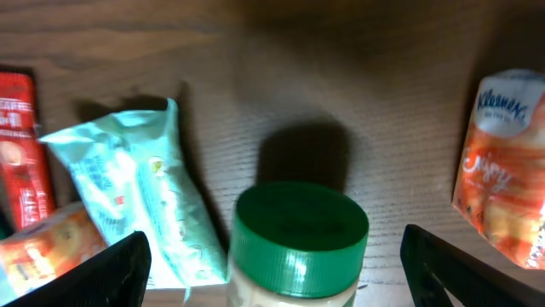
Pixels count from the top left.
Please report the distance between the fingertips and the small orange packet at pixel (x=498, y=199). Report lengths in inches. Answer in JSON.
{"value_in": 4.1}
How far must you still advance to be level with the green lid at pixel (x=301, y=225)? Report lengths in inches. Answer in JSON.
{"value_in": 1.0}
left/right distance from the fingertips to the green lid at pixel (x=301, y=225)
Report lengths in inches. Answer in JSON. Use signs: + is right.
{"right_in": 0.6}
